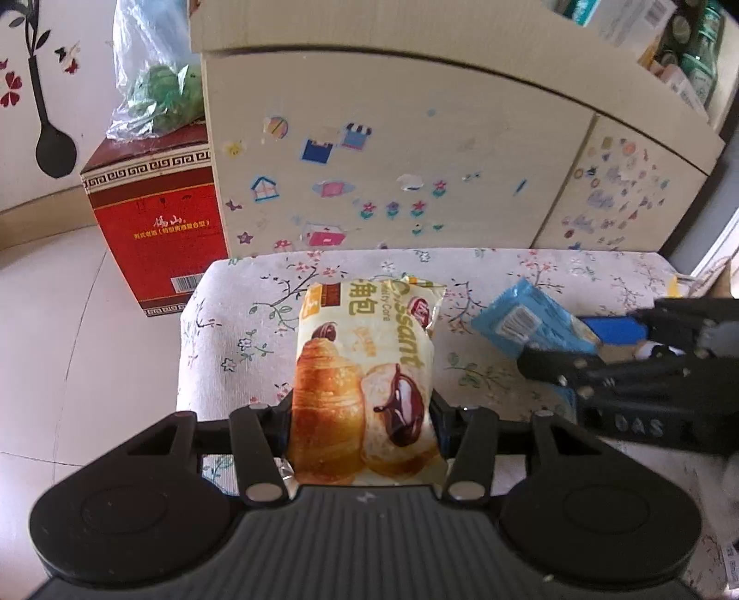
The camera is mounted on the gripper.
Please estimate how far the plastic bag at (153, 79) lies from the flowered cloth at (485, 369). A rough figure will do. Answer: Taking depth into account, the plastic bag at (153, 79) and the flowered cloth at (485, 369) are 47 cm apart.
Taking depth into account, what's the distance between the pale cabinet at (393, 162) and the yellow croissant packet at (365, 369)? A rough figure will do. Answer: Taking depth into account, the pale cabinet at (393, 162) and the yellow croissant packet at (365, 369) are 15 cm apart.
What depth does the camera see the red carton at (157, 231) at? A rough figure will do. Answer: The red carton at (157, 231) appears at a camera distance of 40 cm.
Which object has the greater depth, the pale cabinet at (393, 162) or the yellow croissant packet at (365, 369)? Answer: Given the pale cabinet at (393, 162) and the yellow croissant packet at (365, 369), the farther one from the lens is the pale cabinet.
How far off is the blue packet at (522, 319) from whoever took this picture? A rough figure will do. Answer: From the viewpoint of this photo, the blue packet at (522, 319) is 20 cm away.
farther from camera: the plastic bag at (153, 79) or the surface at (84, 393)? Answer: In this photo, of the plastic bag at (153, 79) and the surface at (84, 393), the more distant one is the surface at (84, 393).
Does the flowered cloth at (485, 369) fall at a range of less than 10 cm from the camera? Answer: No.
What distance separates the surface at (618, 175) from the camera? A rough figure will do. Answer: The surface at (618, 175) appears at a camera distance of 24 cm.
